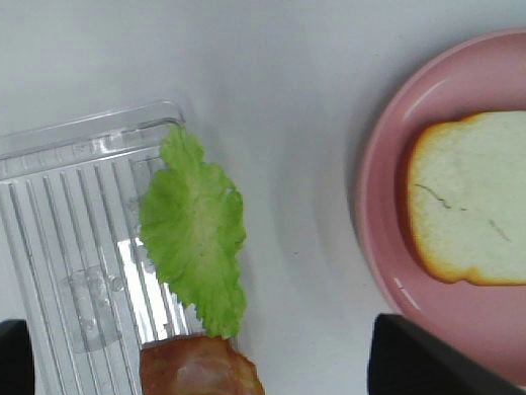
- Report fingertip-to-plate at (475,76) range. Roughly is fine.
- roughly 11 inches
